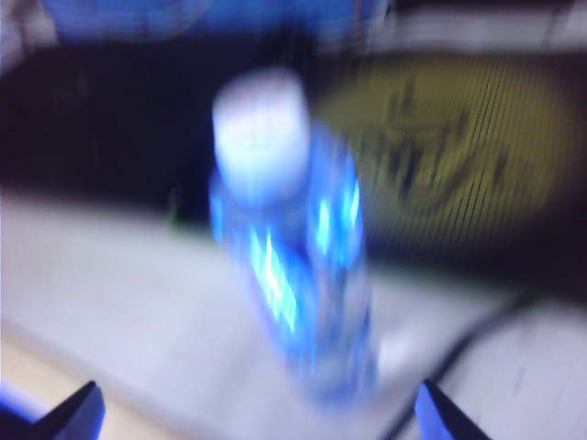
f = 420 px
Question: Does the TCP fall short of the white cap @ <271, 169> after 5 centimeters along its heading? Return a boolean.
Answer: true

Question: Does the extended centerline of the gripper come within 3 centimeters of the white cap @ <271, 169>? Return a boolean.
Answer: true

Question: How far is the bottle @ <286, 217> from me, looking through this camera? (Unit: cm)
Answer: 16.2 centimeters

